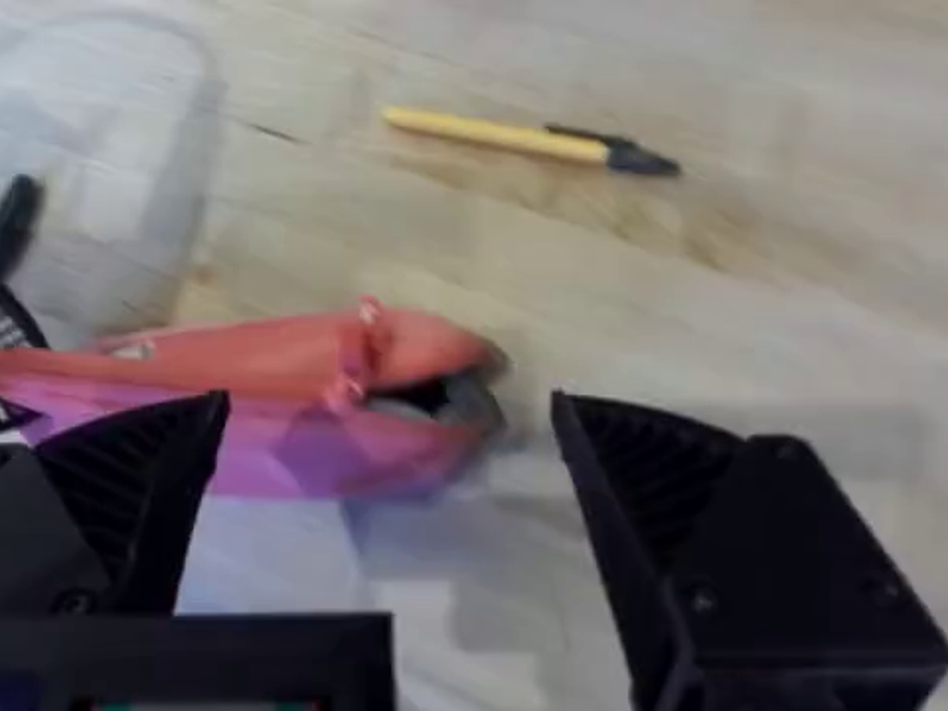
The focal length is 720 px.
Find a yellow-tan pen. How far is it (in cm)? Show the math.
Location: (557, 141)
Opposite edges: (386, 109), (675, 164)
Apparent span = sqrt((675 - 386)^2 + (164 - 109)^2) = 294 px
Real span: about 14.5 cm
Depth = focal length * real span / apparent span = 720 * 14.5 / 294 = 35.5 cm
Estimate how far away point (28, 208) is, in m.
0.409
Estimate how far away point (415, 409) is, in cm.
27.8
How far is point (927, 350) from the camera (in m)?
0.317
